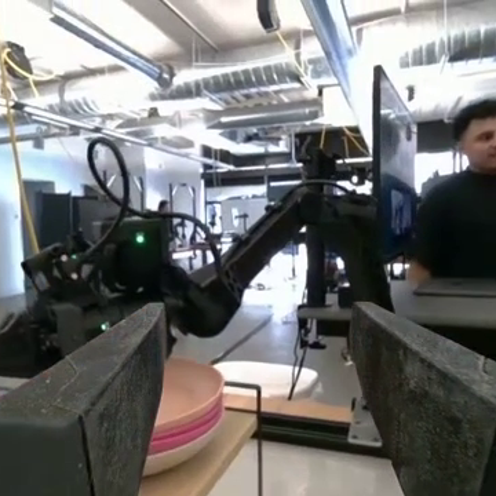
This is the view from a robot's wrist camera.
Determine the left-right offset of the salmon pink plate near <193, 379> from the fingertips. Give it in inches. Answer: 1.6 in to the left.
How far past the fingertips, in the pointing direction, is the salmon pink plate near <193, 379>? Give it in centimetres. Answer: Approx. 28.9 cm.
